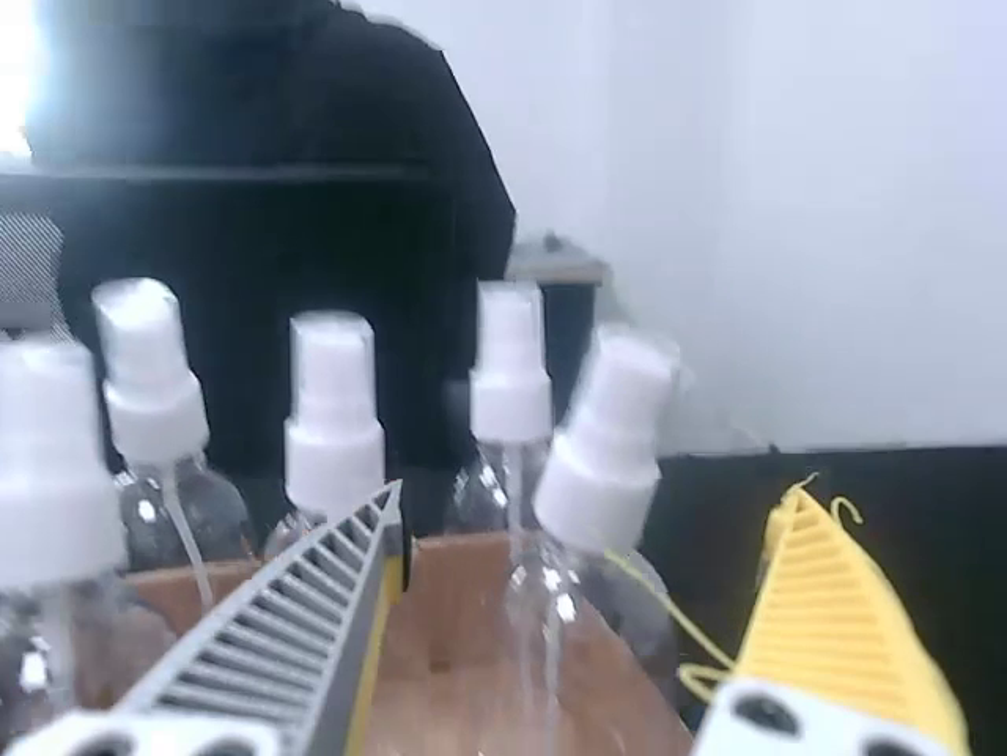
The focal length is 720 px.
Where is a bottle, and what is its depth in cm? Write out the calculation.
Location: (334, 429)
Edge pixels: (285, 433), (383, 444)
Size in pixels = sqrt((383 - 285)^2 + (444 - 433)^2) = 99 px
Real size ≈ 2.3 cm
Distance = focal length * real size / size in pixels = 720 * 2.3 / 99 = 16.7 cm
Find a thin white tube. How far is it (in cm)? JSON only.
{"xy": [169, 479], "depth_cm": 20.2}
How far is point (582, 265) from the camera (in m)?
1.665
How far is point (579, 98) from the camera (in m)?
1.735
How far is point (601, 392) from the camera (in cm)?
14.2
